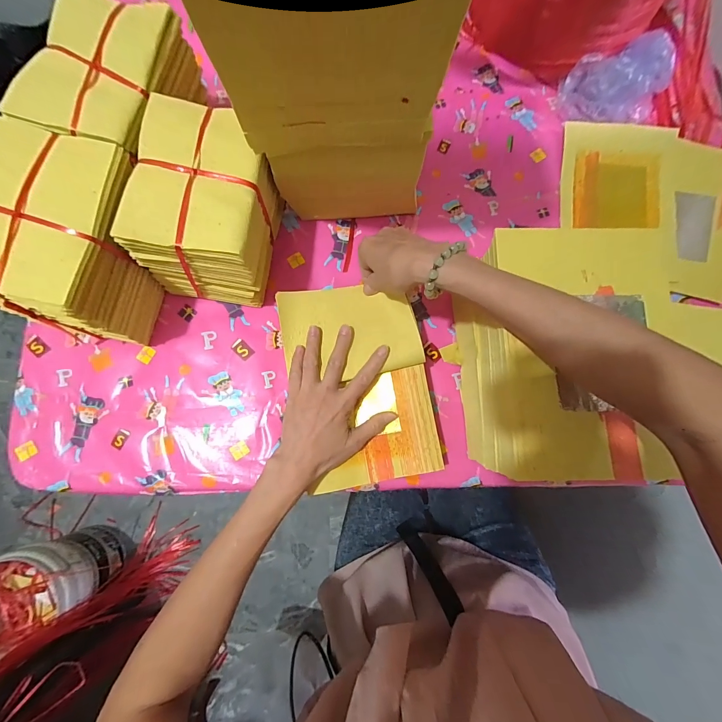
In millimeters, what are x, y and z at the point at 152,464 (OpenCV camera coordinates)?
(-253, 125, 407)

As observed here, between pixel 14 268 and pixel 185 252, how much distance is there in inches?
5.75

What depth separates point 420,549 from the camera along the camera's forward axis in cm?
49.6

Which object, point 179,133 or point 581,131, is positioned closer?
point 179,133

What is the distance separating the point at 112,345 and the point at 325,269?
0.289 m

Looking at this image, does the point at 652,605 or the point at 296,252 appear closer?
the point at 296,252

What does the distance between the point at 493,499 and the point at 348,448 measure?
0.361m

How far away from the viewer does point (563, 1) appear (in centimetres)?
45.4

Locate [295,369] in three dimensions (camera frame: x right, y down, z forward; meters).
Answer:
(-0.075, 0.010, 0.386)

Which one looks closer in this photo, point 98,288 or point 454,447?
point 98,288

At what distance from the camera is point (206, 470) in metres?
0.409

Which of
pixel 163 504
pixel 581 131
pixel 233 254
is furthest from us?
pixel 163 504

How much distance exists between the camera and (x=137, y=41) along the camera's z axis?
13.49 inches

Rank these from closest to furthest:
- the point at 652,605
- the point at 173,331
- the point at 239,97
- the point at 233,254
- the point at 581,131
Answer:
the point at 239,97 < the point at 233,254 < the point at 173,331 < the point at 581,131 < the point at 652,605

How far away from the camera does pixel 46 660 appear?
29.96 inches

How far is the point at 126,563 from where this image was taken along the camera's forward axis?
102.5 cm

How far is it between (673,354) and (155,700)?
0.448 metres

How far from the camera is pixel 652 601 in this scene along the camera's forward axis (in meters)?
0.630

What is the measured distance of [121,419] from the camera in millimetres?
411

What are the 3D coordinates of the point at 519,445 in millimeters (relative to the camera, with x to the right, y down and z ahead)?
(136, 73, 288)

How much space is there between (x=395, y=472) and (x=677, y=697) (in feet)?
2.404

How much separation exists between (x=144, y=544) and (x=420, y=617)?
1.028 meters

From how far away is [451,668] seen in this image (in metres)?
0.250
